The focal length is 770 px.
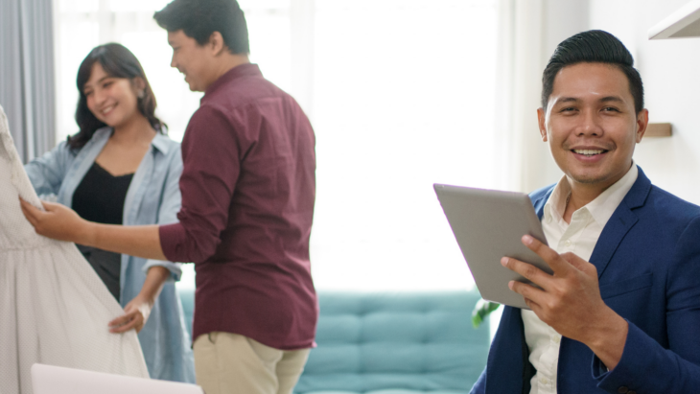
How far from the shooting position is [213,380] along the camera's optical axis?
70.6 inches

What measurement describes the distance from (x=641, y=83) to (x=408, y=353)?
2.14 metres

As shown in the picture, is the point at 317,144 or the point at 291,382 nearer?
the point at 291,382

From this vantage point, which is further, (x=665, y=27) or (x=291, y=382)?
(x=291, y=382)

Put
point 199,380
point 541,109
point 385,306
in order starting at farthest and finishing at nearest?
point 385,306, point 199,380, point 541,109

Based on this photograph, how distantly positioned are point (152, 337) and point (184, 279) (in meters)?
1.26

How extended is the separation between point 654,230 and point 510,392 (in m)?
0.38

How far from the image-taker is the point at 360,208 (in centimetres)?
362

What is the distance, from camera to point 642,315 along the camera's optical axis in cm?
120

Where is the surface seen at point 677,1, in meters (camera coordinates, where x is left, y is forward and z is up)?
(-0.94, 2.21, 0.56)

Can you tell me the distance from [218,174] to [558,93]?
78 cm

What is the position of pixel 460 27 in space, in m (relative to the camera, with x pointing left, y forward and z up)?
(-0.51, 3.58, 0.79)

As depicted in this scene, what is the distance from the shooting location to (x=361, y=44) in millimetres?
3625

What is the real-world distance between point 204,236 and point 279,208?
0.62 feet

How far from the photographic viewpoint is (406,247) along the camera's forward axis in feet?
11.8

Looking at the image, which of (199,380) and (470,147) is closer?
(199,380)

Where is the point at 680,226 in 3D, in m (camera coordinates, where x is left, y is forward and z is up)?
(-0.52, 1.20, -0.05)

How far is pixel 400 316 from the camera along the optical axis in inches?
131

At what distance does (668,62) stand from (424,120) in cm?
143

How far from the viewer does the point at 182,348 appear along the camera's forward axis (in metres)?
2.40

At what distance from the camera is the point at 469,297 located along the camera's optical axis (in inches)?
130

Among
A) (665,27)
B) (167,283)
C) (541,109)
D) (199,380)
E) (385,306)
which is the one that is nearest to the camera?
(665,27)

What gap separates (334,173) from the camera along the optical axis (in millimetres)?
3640
